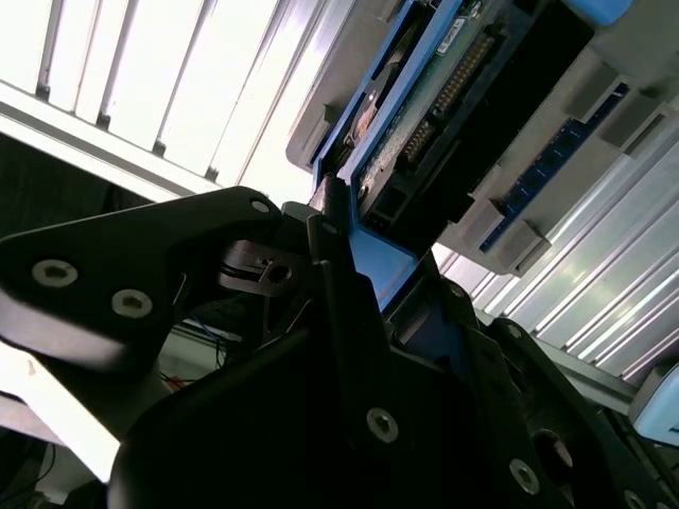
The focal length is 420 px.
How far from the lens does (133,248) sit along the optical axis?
0.080 metres

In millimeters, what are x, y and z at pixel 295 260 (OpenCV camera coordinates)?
(-11, 2, 109)

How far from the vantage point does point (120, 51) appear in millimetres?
264

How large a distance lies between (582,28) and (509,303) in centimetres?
29.9

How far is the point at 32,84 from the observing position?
0.274 meters

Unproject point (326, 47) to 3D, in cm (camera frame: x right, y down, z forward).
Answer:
(-0.8, -13.0, 26.4)

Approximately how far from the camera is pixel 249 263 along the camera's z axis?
0.350 feet

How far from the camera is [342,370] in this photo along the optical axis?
71mm

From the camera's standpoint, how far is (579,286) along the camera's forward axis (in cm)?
36.0

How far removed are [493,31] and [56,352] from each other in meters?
0.121

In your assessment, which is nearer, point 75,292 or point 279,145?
point 75,292

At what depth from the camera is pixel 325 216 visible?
122mm

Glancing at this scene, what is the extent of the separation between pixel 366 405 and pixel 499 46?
97 mm

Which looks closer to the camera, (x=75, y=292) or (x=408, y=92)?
(x=75, y=292)

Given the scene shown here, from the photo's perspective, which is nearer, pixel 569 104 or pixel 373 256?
pixel 373 256

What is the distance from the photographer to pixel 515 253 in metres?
0.314

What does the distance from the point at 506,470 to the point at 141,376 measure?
6.2 cm

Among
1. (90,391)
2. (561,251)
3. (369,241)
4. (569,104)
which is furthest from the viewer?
(561,251)

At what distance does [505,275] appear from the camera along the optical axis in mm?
347

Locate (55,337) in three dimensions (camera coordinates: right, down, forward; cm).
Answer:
(-4.4, 1.3, 6.5)

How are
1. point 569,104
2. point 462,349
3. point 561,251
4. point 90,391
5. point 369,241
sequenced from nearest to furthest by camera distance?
1. point 90,391
2. point 462,349
3. point 369,241
4. point 569,104
5. point 561,251

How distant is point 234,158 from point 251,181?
0.021 meters

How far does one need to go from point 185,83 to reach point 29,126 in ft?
0.386
